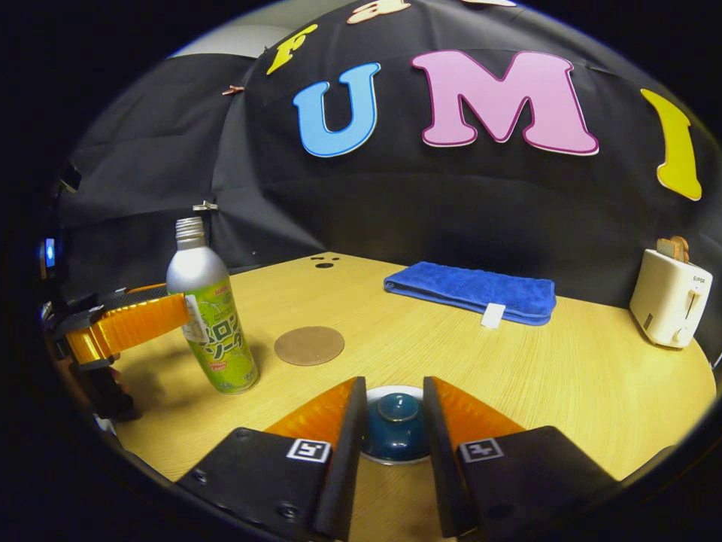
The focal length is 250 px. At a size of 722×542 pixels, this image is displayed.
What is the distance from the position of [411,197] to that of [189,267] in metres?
0.557

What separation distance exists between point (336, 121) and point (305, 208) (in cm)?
39.3

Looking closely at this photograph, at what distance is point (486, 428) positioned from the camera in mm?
72

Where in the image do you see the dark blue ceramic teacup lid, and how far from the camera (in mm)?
(395, 430), 108 mm

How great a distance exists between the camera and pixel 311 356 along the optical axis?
0.319 meters

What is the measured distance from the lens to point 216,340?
0.676ft

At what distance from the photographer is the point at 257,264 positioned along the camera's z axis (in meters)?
1.093

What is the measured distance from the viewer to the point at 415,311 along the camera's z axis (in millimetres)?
445

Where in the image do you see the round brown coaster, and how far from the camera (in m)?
(310, 344), 0.350 m

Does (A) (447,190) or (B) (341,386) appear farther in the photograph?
(A) (447,190)

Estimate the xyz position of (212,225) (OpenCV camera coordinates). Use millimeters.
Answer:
(-778, -266, 1068)

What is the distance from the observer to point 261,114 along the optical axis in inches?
34.70

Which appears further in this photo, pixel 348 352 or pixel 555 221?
pixel 555 221

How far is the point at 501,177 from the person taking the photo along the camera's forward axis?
432mm

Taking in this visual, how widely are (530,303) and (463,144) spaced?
0.421m

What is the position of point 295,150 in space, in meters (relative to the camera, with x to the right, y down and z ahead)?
(-0.273, -0.528, 0.816)

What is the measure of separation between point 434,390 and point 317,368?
212 mm

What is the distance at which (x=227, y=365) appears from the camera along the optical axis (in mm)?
217

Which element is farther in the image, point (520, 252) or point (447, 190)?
point (447, 190)
